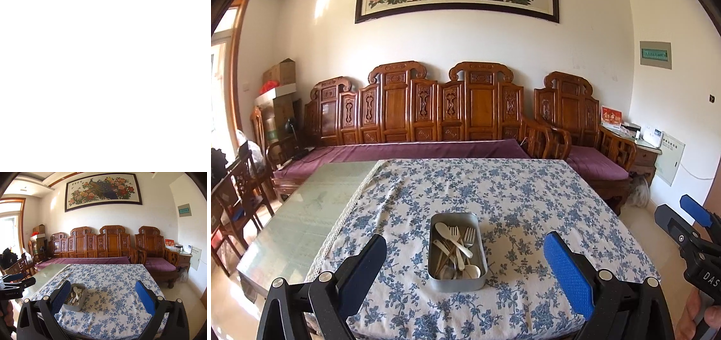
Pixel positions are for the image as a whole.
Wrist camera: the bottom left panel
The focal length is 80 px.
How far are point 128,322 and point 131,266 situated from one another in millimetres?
677

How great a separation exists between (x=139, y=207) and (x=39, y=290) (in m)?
2.096

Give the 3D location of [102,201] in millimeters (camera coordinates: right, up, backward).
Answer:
(-17, 1252, -1390)

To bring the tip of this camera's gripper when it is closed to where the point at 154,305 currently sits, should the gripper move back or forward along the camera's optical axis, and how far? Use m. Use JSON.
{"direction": "back", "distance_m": 0.070}

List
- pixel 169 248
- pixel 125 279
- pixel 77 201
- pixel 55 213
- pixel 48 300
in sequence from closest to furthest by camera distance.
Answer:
pixel 48 300 → pixel 125 279 → pixel 169 248 → pixel 77 201 → pixel 55 213

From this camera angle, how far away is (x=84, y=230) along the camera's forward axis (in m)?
1.632

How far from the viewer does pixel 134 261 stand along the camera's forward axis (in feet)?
3.400

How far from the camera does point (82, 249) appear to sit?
66.54 inches

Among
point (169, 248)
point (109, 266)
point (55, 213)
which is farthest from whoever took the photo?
point (55, 213)

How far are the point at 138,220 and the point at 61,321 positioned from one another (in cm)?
187.8

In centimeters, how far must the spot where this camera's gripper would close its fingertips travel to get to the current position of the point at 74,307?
34.5

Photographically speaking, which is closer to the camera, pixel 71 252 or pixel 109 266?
pixel 109 266

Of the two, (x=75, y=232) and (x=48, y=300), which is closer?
(x=48, y=300)

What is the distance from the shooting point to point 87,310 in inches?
14.85

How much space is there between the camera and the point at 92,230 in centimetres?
165.1

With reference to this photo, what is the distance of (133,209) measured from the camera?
136.0 centimetres

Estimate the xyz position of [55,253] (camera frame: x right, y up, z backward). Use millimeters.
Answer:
(-1251, 162, -1840)

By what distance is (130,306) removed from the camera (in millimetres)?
377

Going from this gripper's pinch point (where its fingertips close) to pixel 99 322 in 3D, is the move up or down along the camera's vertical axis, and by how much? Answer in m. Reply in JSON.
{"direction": "down", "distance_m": 0.272}

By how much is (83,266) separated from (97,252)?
0.728 meters

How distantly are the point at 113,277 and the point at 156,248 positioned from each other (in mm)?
1316

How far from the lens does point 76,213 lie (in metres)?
1.575

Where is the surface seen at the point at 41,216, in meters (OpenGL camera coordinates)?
(-1.958, 1.376, -1.677)

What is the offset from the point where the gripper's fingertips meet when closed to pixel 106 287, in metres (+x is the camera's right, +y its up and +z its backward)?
(0.026, -0.173, -0.448)

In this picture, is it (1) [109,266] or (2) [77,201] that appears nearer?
(1) [109,266]

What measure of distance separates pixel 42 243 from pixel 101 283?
211.9 centimetres

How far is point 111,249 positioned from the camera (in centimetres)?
158.7
